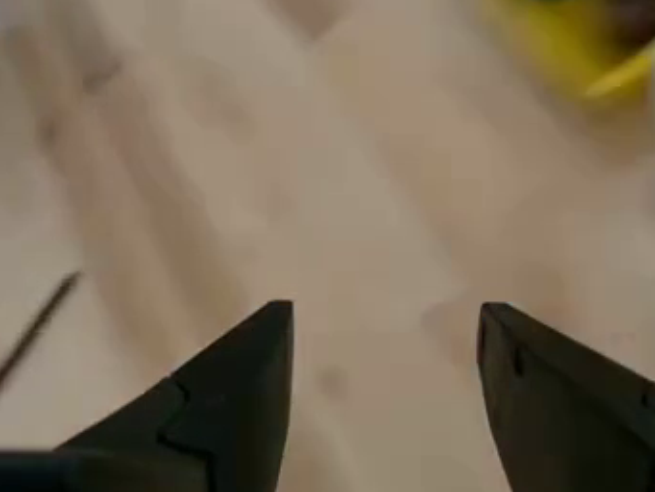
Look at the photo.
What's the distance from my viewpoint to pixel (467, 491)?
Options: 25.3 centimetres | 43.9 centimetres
25.3 centimetres
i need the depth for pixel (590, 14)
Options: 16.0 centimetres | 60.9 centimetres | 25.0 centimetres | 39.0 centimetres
25.0 centimetres
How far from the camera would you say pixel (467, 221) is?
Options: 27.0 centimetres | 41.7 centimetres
27.0 centimetres
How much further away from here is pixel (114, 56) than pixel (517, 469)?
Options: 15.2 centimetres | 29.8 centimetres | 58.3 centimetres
29.8 centimetres
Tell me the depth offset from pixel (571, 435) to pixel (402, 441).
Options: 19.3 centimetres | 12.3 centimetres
19.3 centimetres
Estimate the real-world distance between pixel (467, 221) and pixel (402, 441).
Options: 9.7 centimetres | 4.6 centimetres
9.7 centimetres
